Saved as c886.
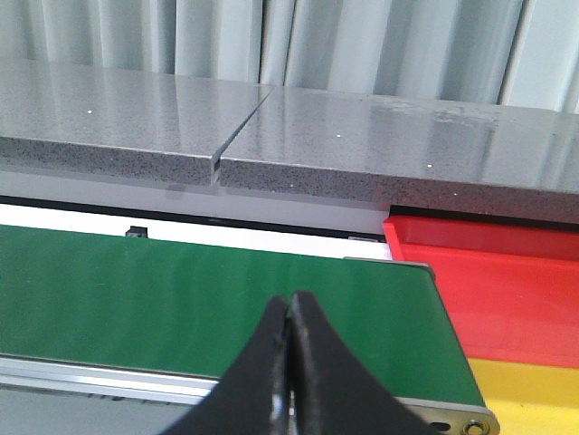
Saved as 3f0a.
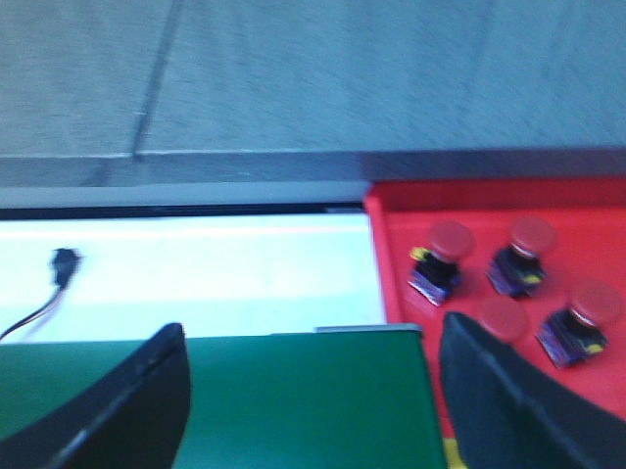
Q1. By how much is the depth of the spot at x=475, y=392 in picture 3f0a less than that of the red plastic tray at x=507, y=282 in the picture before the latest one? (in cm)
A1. 40.8 centimetres

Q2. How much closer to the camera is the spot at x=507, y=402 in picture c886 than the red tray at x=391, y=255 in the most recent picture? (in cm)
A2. 12.0 centimetres

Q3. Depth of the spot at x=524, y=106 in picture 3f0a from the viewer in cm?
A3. 48.2 centimetres

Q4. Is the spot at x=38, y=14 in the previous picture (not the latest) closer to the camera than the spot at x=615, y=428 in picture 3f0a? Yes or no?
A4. No

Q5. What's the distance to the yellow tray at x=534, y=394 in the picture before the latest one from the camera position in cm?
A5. 34.0 centimetres

